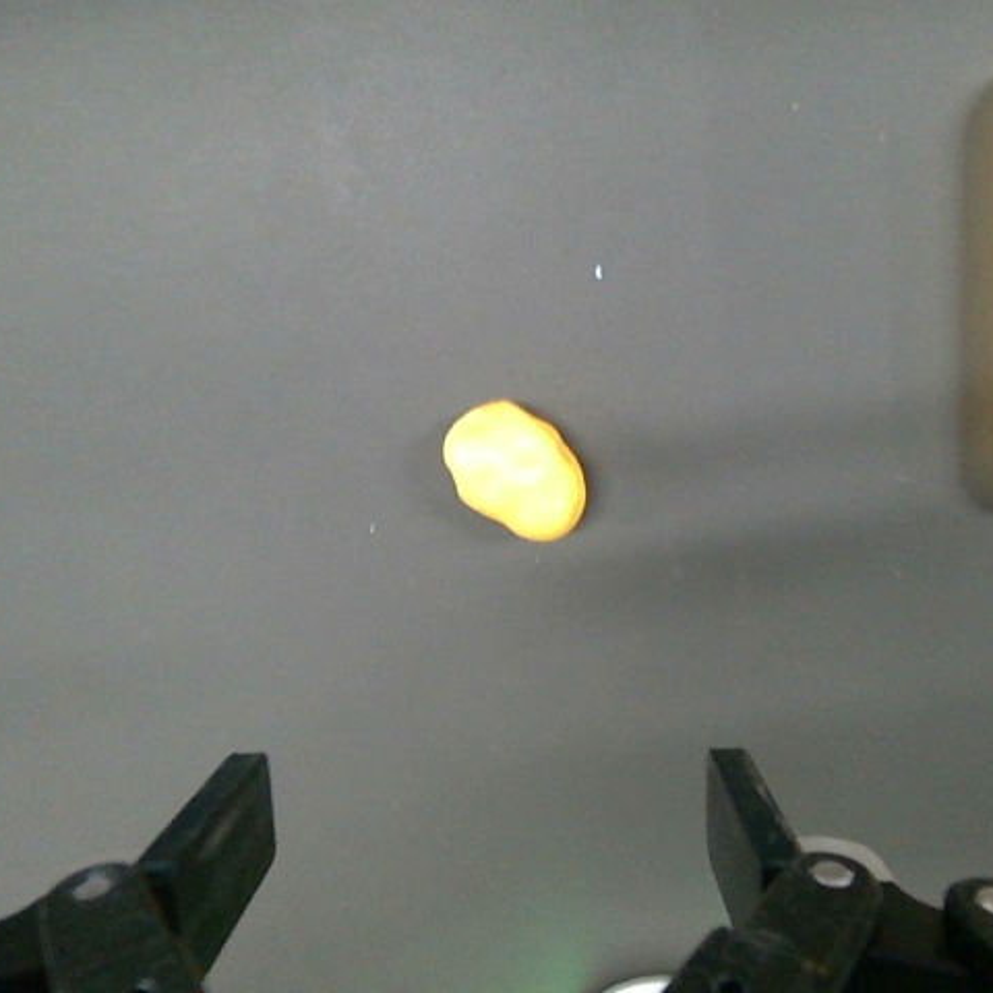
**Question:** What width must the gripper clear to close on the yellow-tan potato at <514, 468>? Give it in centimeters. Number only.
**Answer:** 9

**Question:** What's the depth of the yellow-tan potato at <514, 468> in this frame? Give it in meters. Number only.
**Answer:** 0.47

